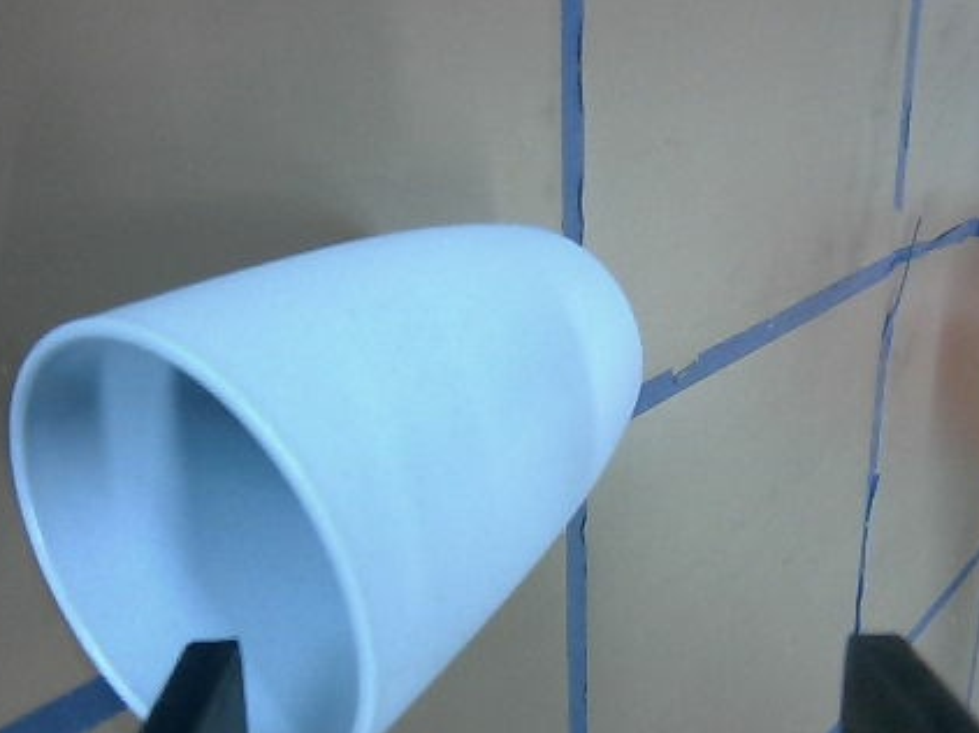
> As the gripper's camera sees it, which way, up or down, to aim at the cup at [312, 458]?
up
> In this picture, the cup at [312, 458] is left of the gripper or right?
left
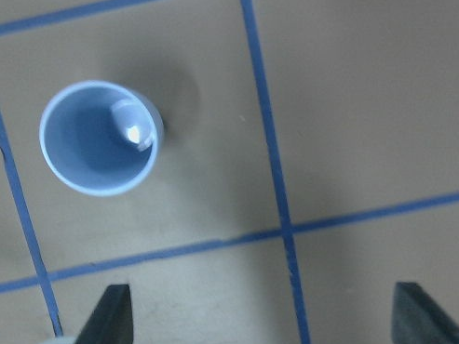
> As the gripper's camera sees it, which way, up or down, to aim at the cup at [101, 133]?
up
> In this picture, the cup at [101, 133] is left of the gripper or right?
left
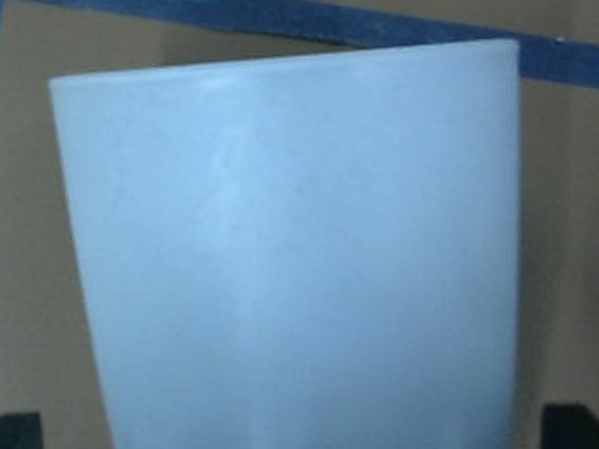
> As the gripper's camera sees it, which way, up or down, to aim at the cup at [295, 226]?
up
